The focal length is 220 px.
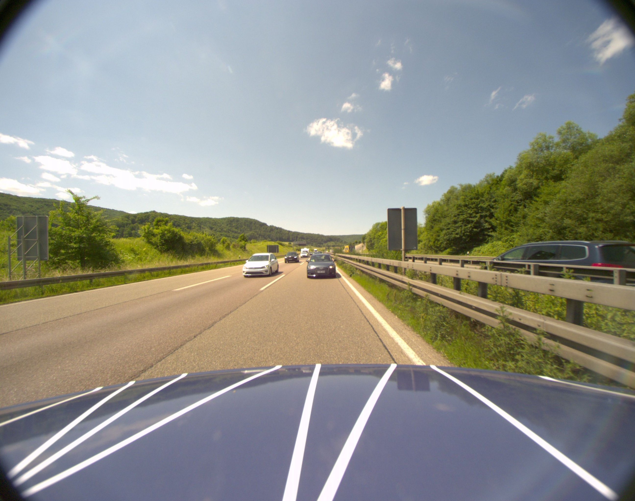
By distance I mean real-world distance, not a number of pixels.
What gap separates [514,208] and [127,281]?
1679 inches

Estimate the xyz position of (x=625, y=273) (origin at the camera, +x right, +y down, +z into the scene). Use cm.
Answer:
(708, 47, 515)

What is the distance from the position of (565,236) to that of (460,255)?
17185mm

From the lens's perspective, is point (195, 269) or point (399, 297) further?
point (195, 269)

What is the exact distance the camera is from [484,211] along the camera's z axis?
3449cm

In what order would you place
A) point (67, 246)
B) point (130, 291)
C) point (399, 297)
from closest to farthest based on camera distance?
point (399, 297) < point (130, 291) < point (67, 246)

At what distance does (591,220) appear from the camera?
18.1 metres

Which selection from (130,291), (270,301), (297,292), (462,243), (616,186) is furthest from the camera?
(462,243)

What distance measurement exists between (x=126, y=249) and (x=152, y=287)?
566 inches

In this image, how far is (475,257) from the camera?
92.4 feet

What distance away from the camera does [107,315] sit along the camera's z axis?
6527 mm

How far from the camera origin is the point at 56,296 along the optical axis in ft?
31.3

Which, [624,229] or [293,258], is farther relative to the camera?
[293,258]

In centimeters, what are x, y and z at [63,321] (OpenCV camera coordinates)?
(-679, 183, 594)

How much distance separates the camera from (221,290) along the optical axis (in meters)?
10.1

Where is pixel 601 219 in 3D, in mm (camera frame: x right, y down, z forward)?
(22083, -2627, 17392)

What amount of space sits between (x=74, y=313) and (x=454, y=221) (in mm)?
44095

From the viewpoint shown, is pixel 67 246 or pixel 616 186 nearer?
pixel 67 246

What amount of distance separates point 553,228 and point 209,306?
30.8 metres

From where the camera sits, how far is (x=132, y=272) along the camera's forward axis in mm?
13891

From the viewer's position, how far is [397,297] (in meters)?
6.35

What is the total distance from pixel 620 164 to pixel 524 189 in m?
14.0

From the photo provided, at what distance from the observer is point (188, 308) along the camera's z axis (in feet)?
23.1
